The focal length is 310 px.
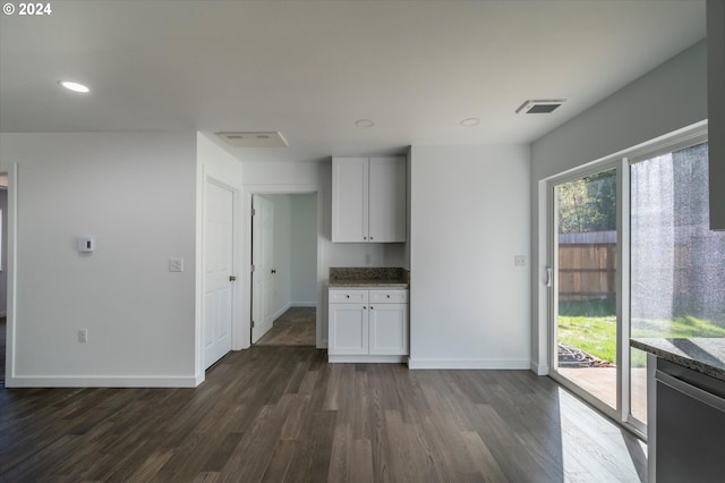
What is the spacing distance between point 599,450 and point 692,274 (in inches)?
48.8

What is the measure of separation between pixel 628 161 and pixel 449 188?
1.49 meters

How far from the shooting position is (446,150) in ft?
11.1

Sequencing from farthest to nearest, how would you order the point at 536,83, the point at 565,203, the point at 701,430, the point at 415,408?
1. the point at 565,203
2. the point at 415,408
3. the point at 536,83
4. the point at 701,430

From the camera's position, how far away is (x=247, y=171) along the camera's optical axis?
4.09 m

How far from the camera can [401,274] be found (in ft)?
13.1

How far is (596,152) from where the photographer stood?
242 centimetres

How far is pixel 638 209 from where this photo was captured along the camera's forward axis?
225 centimetres

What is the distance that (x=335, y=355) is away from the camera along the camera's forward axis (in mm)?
3529

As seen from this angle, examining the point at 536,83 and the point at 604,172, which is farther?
the point at 604,172

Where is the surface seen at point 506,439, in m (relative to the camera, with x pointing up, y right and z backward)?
(-1.35, 0.99, -2.12)

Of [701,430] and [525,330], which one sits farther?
[525,330]

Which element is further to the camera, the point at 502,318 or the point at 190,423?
the point at 502,318

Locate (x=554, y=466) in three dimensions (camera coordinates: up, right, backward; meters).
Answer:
(-1.35, 1.15, -1.86)

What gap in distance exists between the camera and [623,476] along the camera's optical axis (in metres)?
1.78

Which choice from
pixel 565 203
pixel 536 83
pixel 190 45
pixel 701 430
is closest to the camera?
pixel 701 430

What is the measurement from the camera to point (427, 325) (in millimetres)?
3377

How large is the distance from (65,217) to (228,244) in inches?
58.8

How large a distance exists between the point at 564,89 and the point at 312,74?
1.73 m

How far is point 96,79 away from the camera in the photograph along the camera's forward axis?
203 centimetres

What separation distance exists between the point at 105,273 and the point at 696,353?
161 inches

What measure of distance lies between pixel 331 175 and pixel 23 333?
11.4ft

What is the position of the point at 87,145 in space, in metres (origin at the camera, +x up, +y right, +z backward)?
(0.92, -2.63, -2.97)
